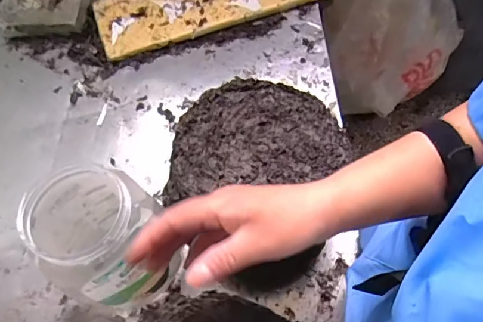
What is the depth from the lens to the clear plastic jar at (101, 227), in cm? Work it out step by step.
Edges: (55, 174), (147, 303)
Actual size parallel to the image plane ≈ 18.7 cm
Size in the image = √((147 − 55)² + (303 − 174)²) = 158 px
Focal length ≈ 450 px
Distance from the camera = focal length × actual size / size in the image = 450 × 18.7 / 158 = 53.3 cm
